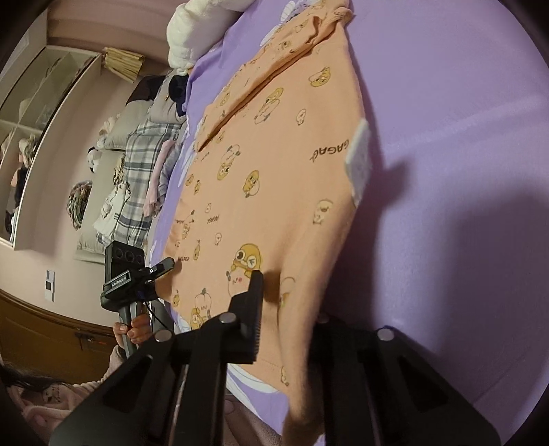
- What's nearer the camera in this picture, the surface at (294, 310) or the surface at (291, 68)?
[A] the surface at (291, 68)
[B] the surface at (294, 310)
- [B] the surface at (294, 310)
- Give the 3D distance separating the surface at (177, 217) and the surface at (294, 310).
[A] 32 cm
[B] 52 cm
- [A] 32 cm
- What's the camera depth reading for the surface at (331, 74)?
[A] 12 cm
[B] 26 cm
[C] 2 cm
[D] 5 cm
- [A] 12 cm
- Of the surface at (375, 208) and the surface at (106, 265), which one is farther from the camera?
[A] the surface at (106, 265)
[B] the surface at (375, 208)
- [A] the surface at (106, 265)
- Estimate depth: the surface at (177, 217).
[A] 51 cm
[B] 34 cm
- [B] 34 cm
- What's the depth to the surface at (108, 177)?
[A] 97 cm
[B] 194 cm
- [A] 97 cm
